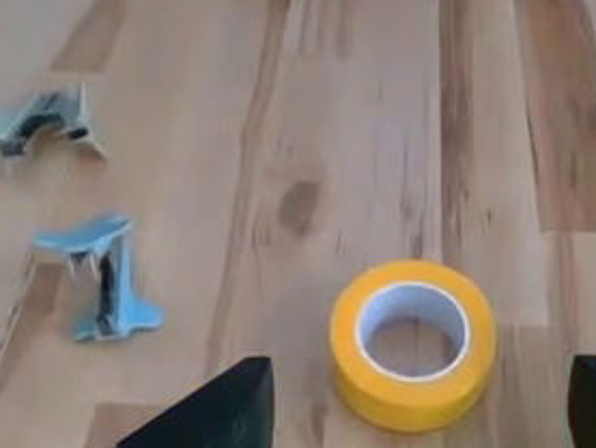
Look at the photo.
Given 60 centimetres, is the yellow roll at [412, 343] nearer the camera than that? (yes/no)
Yes
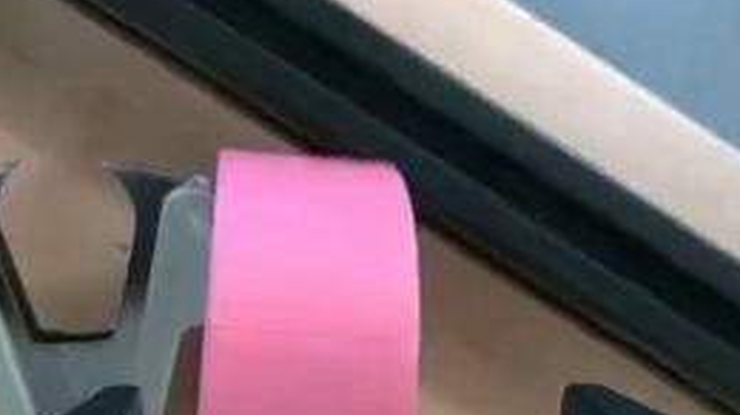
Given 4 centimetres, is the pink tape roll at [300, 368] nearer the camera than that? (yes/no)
No
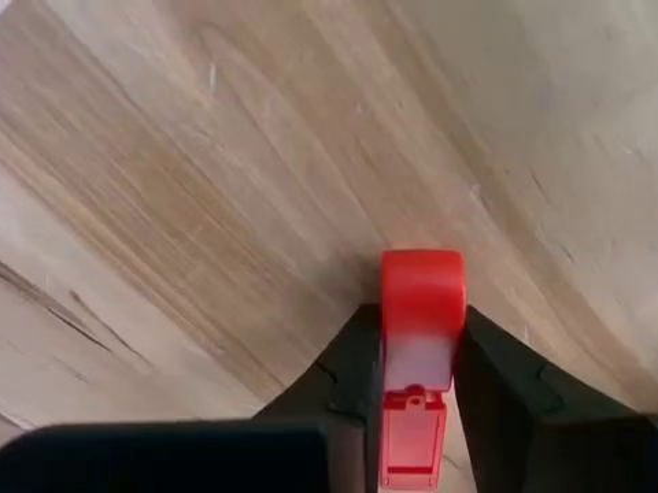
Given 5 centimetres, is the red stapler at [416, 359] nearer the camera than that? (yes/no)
No
